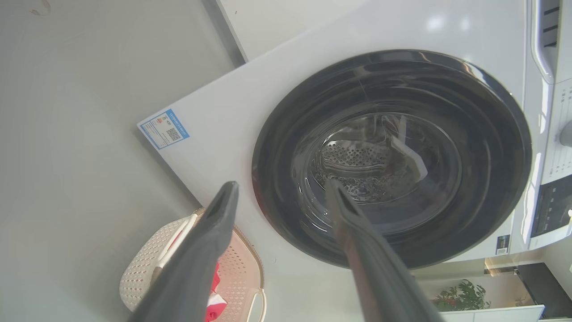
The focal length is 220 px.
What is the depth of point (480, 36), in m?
0.273
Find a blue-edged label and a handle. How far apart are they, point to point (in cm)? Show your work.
Blue-edged label: at (163, 129), depth ~ 48.4 cm
Handle: at (261, 291), depth ~ 56.0 cm
Difference across the image ~ 45.8 cm
Depth difference = 56.0 - 48.4 = 7.6 cm
Distance = sqrt(difference across the image**2 + depth difference**2) = sqrt(45.8**2 + 7.6**2) = 46.4 cm
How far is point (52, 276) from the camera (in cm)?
32.6
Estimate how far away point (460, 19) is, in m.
0.269
